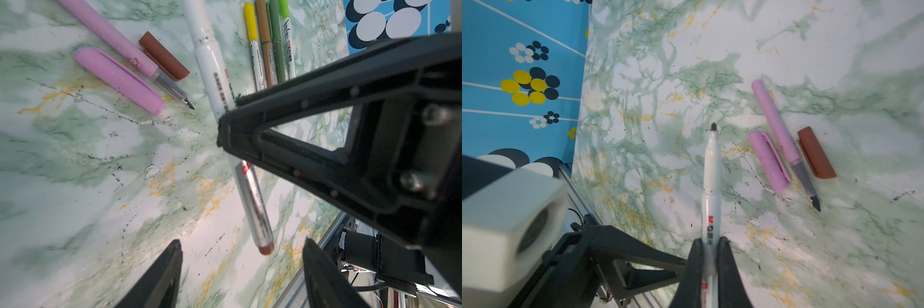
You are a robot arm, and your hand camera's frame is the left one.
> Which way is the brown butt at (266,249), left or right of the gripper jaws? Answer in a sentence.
The side of the gripper that the brown butt at (266,249) is on is the right.
